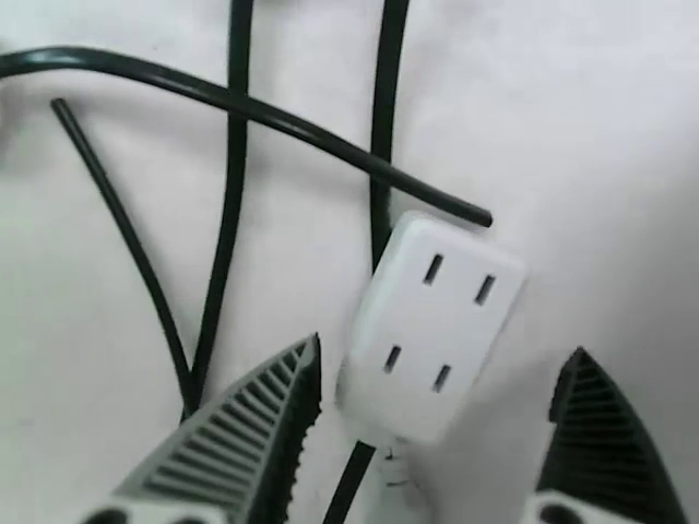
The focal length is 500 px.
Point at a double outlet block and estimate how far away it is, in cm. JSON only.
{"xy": [430, 317], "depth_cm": 12.1}
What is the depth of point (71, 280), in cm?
13.4
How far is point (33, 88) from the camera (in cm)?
11.9
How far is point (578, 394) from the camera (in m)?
0.101
